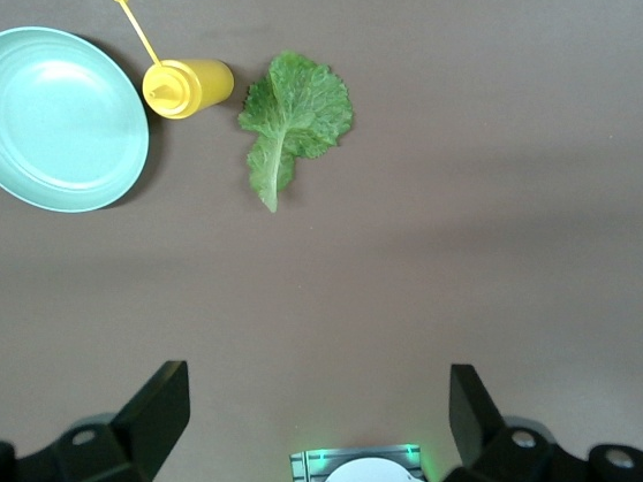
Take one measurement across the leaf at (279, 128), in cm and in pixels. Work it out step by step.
True size ~ 13.6 cm
Opposite edges: (248, 163), (331, 73)
Size in pixels = sqrt((331 - 248)**2 + (163 - 73)**2) = 122 px
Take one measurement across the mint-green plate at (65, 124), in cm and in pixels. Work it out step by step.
True size ~ 19.6 cm
Opposite edges: (65, 32), (65, 211)
Size in pixels = 211 - 32 = 179 px
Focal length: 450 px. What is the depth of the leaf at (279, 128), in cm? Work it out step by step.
Distance from the camera = focal length * true size / size in pixels = 450 * 13.6 / 122 = 50.2 cm
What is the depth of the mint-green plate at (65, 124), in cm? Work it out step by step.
Distance from the camera = focal length * true size / size in pixels = 450 * 19.6 / 179 = 49.3 cm
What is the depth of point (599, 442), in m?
0.683
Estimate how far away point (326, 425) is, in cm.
65.1
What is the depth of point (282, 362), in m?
0.614
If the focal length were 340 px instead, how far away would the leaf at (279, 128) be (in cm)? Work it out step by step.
Distance from the camera = focal length * true size / size in pixels = 340 * 13.6 / 122 = 37.9 cm
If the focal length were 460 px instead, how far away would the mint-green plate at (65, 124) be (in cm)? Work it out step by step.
Distance from the camera = focal length * true size / size in pixels = 460 * 19.6 / 179 = 50.4 cm
